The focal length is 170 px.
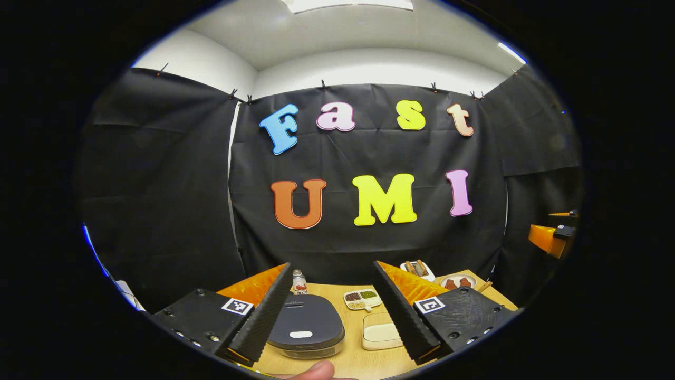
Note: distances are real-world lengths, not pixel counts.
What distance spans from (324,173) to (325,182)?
0.061m

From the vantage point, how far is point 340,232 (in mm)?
818

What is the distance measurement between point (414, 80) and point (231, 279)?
1.960 m

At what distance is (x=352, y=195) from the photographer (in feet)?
2.796

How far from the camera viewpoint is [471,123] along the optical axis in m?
0.717

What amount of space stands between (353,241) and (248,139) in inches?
37.13

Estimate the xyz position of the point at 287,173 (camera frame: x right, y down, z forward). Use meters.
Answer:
(-0.271, -0.103, 0.913)

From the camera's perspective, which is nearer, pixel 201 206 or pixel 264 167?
pixel 201 206

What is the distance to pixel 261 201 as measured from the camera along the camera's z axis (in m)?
0.907

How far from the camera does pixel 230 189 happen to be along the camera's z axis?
92.1cm

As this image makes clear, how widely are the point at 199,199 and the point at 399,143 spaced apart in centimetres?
116.1

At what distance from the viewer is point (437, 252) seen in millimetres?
750

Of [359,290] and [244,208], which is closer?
[359,290]

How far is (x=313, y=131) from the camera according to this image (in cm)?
92.4

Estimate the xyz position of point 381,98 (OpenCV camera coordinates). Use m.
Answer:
(0.286, -0.659, 0.905)

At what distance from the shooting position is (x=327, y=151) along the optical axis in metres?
0.904

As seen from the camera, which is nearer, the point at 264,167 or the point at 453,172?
the point at 453,172

